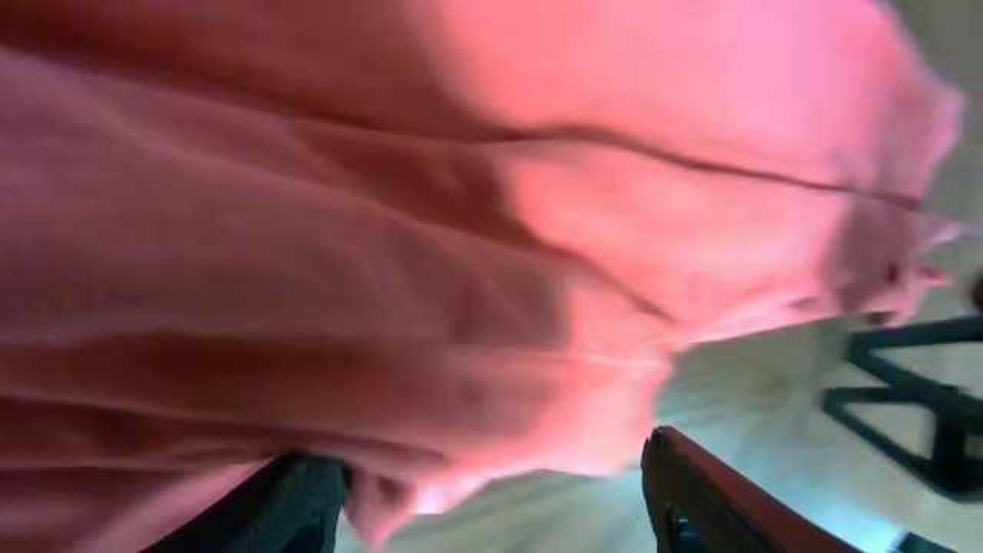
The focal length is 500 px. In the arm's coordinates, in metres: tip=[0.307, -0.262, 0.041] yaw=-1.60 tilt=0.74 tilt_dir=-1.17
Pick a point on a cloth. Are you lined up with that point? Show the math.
Cloth: at (387, 217)
Where the gripper would land, going straight down: (378, 382)
Error right in the image ≈ 0.004 m
Error up in the image ≈ 0.042 m
Image right, in the arm's axes = (cos(yaw), sin(yaw)) = (cos(-1.60), sin(-1.60)) = (-0.029, -1.000)
Image up, in the arm's axes = (-sin(yaw), cos(yaw)) = (1.000, -0.029)
Move = error right × image right + error up × image up = 0.004 × (-0.029, -1.000) + 0.042 × (1.000, -0.029) = (0.042, -0.005) m
Goal = tip + move = (0.307, -0.262) + (0.042, -0.005) = (0.349, -0.267) m
Distance to move = √(0.042² + (-0.005)²) = 0.042 m
Lined up (within 0.02 m)? 0.042 ≥ 0.02, so no
